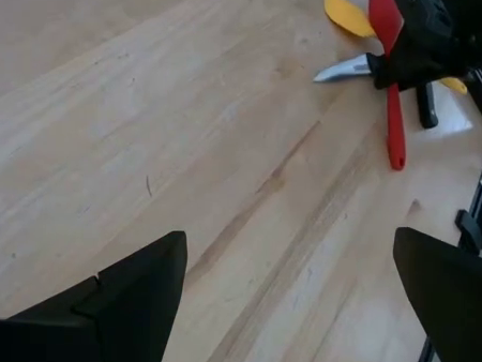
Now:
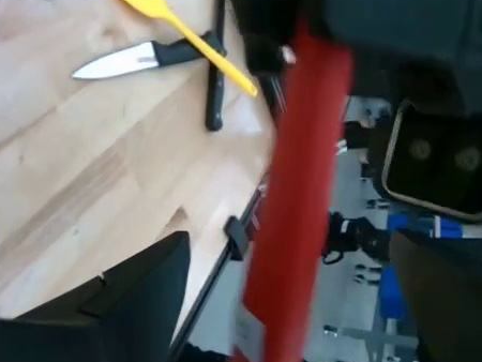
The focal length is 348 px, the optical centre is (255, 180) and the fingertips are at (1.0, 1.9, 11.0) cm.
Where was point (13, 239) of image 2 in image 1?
[311, 219]
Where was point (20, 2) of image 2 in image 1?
[291, 48]
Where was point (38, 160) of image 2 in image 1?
[315, 159]
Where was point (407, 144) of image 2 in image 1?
out of view
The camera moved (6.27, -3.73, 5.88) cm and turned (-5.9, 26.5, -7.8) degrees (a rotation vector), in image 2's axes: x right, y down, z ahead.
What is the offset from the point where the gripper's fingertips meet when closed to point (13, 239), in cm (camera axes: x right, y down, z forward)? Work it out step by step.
Same point in image 1: (311, 219)
Lens distortion: small
With the camera's turn undone = (311, 219) rotated by (5.9, -26.5, 7.8) degrees = (143, 179)
Parallax in x = 143 − 13 = 130 px
Pixels from centre = 143 − 255 = -112 px
Depth = (focal length × move right − pixels from centre × move ahead) ÷ parallax = (348 × 6.27 − (-112) × 5.88) ÷ 130 = (2181.96 − (-658.56)) ÷ 130 = 2840.52 ÷ 130 = 21.9 cm
Right of the camera ≈ -15.5 cm
Down from the camera ≈ 3.7 cm
Offset = (right, down, depth) − fingertips = (-15.5, 3.7, 21.9) − (1.0, 1.9, 11.0) = (-16.5, 1.8, 10.9) cm
Would the fingertips close on that exact spot? no
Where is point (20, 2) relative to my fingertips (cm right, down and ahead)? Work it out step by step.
Same point in image 1: (291, 48)
Lens distortion: small
With the camera's turn undone = (291, 48) rotated by (5.9, -26.5, 7.8) degrees = (145, -8)
Parallax in x = 145 − 20 = 125 px
Pixels from centre = 145 − 255 = -110 px
Depth = (focal length × move right − pixels from centre × move ahead) ÷ parallax = (348 × 6.27 − (-110) × 5.88) ÷ 125 = (2181.96 − (-646.8)) ÷ 125 = 2828.76 ÷ 125 = 22.6 cm
Right of the camera ≈ -15.5 cm
Down from the camera ≈ -11.7 cm
Offset = (right, down, depth) − fingertips = (-15.5, -11.7, 22.6) − (1.0, 1.9, 11.0) = (-16.5, -13.6, 11.6) cm
Would the fingertips close on that exact spot? no
